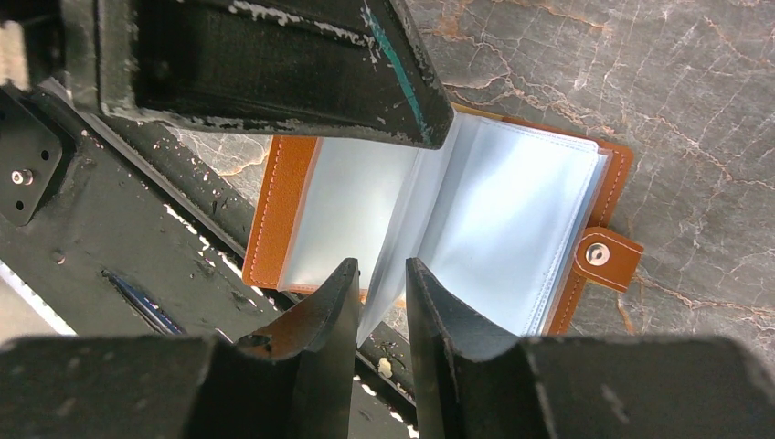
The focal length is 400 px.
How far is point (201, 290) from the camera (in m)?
0.23
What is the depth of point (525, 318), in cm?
18.0
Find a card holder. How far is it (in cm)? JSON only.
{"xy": [369, 205], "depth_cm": 17.1}
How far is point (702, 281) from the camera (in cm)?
17.3
